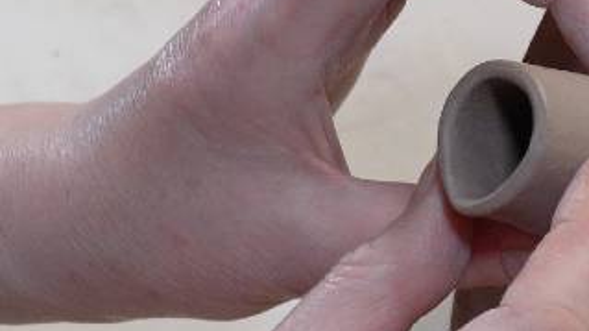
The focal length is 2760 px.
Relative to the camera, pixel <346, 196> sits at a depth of 61.1 cm.
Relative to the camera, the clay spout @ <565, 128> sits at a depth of 54.7 cm.
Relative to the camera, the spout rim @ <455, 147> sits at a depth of 55.2 cm.
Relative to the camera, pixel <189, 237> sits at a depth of 61.5 cm.
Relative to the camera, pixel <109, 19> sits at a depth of 79.3 cm.
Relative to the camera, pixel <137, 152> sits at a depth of 60.7 cm.
